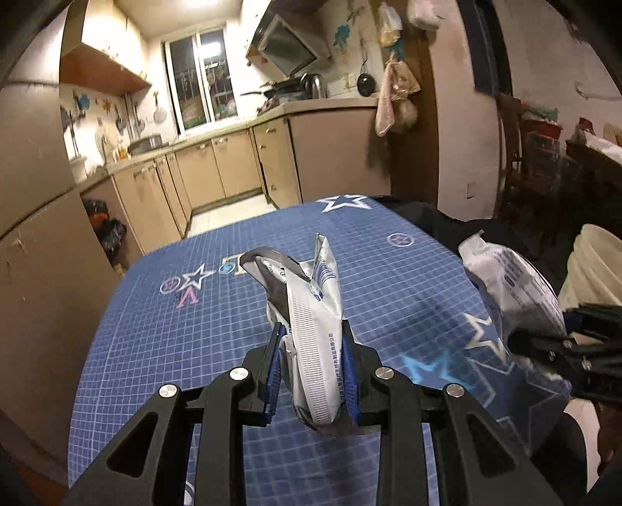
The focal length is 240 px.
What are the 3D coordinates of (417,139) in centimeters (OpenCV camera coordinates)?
(48.0, -55.8, 89.1)

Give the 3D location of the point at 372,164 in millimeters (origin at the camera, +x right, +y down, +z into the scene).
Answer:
(311, -506, 1108)

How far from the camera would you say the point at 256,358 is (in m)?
0.089

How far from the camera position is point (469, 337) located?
193 millimetres

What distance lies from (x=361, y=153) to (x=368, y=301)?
100.4 cm

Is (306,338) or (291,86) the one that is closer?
(306,338)

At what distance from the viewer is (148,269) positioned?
41.1cm

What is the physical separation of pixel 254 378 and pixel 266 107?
1.744m

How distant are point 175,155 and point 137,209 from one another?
55.49 inches

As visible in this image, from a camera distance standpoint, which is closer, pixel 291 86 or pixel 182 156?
pixel 291 86

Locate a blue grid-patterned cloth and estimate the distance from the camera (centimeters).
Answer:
(217, 323), 26.5 centimeters

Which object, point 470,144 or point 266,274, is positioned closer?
point 266,274

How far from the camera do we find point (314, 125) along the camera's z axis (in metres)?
0.918

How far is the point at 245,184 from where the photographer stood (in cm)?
238.3

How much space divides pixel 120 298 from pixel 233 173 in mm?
2222

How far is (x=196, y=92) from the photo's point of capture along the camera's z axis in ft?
6.692

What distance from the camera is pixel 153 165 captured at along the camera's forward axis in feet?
4.154

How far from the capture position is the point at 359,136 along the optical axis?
3.293ft

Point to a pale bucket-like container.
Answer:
[595,269]
